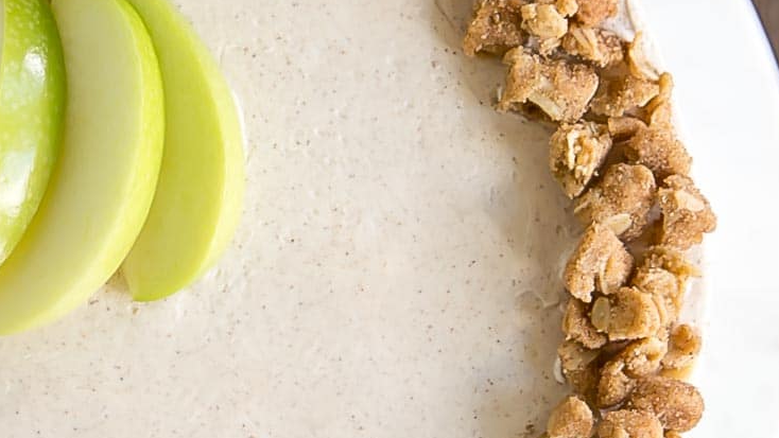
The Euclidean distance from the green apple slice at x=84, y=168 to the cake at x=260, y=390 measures 7 centimetres.
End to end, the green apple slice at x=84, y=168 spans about 7 centimetres.
